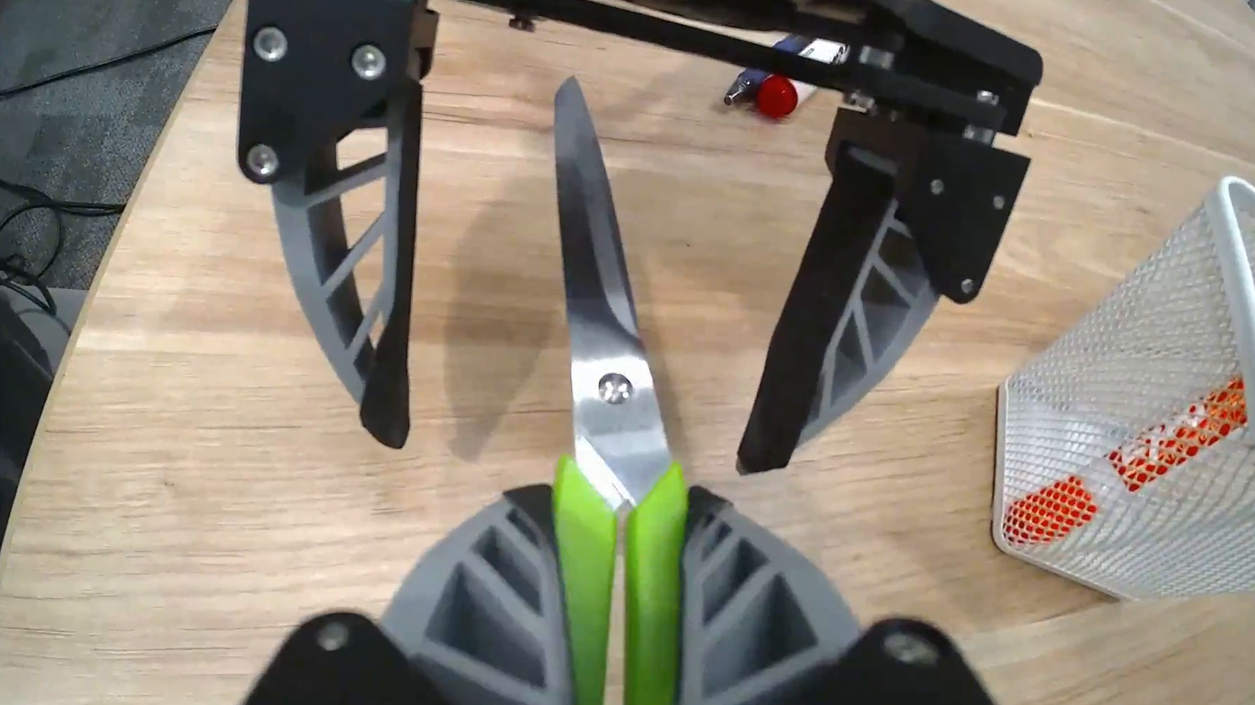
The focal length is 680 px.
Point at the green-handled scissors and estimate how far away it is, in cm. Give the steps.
Location: (618, 471)
Endpoints: (556, 472), (678, 466)
Apparent size = sqrt((678 - 556)**2 + (472 - 466)**2) = 122 px
Physical size ~ 2.2 cm
Depth = focal length * physical size / apparent size = 680 * 2.2 / 122 = 12.3 cm
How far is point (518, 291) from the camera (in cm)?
21.7
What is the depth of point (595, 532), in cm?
11.5
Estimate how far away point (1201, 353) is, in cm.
15.0
